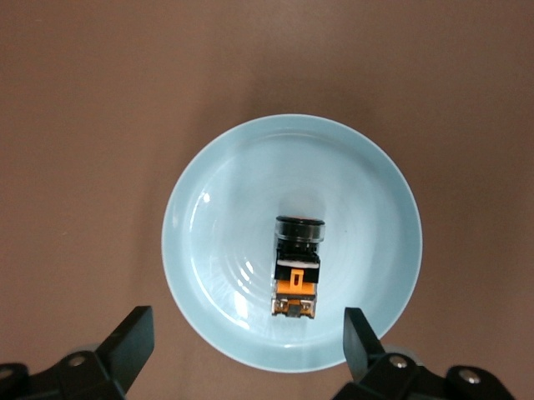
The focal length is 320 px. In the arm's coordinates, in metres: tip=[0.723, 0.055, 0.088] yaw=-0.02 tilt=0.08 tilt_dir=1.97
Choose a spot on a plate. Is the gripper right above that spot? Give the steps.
Plate: at (217, 242)
Where the gripper would land: (259, 283)
Error right in the picture: about -0.032 m
Error up in the picture: about 0.032 m
Picture right, in the arm's axes = (cos(yaw), sin(yaw)) = (cos(-0.02), sin(-0.02)) = (1.000, -0.020)
Picture up, in the arm's axes = (-sin(yaw), cos(yaw)) = (0.020, 1.000)
Move = error right * picture right + error up * picture up = -0.032 * (1.000, -0.020) + 0.032 * (0.020, 1.000) = (-0.031, 0.033) m
New position = tip + move = (0.723, 0.055) + (-0.031, 0.033) = (0.692, 0.088) m
Length of the move = sqrt((-0.031)^2 + 0.033^2) = 0.045 m
Lined up (within 0.02 m)? 0.045 >= 0.02, so no
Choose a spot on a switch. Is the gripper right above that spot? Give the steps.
Switch: at (299, 267)
Where the gripper would land: (259, 283)
Error right in the picture: about 0.029 m
Error up in the picture: about 0.019 m
Picture right, in the arm's axes = (cos(yaw), sin(yaw)) = (cos(-0.02), sin(-0.02)) = (1.000, -0.020)
Picture up, in the arm's axes = (-sin(yaw), cos(yaw)) = (0.020, 1.000)
Move = error right * picture right + error up * picture up = 0.029 * (1.000, -0.020) + 0.019 * (0.020, 1.000) = (0.029, 0.018) m
New position = tip + move = (0.723, 0.055) + (0.029, 0.018) = (0.752, 0.073) m
Length of the move = sqrt(0.029^2 + 0.018^2) = 0.034 m
Lined up (within 0.02 m)? 0.034 >= 0.02, so no
